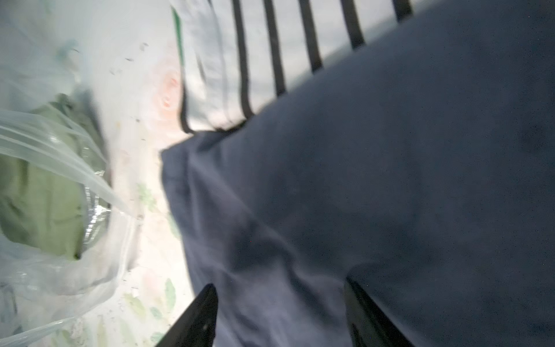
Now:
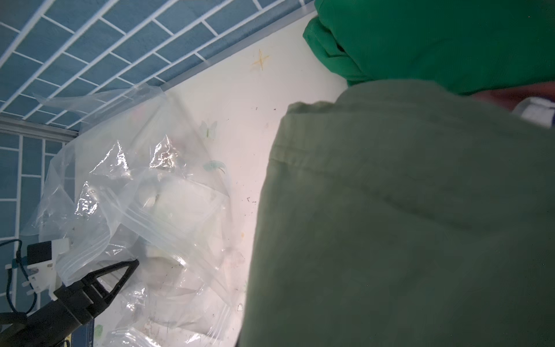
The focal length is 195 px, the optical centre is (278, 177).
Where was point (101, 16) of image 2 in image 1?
out of view
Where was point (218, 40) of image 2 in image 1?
out of view
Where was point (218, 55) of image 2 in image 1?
out of view
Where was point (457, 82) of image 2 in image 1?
out of view
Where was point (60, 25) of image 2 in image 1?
out of view
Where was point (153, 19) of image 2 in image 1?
out of view
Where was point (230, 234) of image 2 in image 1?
[103, 128]
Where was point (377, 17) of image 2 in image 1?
out of view
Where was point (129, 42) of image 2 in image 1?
out of view
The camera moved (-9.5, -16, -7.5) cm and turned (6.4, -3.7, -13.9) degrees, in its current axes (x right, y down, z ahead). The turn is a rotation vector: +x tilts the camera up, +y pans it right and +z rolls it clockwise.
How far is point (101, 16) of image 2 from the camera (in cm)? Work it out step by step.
In image 1: out of view, so can't triangulate
Estimated depth ≈ 29.2 cm
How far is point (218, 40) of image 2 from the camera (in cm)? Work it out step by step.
In image 1: out of view, so can't triangulate
Estimated depth ≈ 35.7 cm
